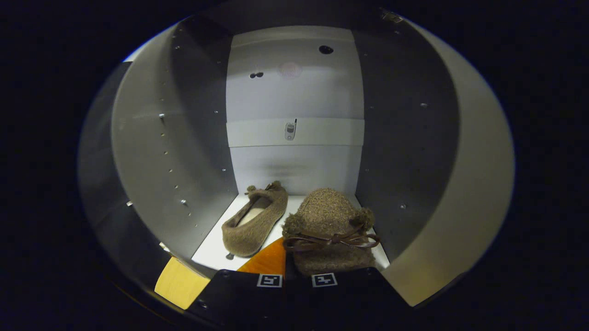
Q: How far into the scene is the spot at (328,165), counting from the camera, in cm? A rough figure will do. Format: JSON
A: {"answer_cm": 38}
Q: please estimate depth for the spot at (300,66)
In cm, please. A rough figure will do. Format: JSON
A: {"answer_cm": 28}
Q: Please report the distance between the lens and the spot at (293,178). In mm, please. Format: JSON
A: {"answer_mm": 398}
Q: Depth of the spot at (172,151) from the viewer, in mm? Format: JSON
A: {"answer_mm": 176}
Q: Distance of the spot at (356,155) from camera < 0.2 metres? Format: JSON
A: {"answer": false}
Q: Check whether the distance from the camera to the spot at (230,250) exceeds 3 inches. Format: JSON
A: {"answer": true}
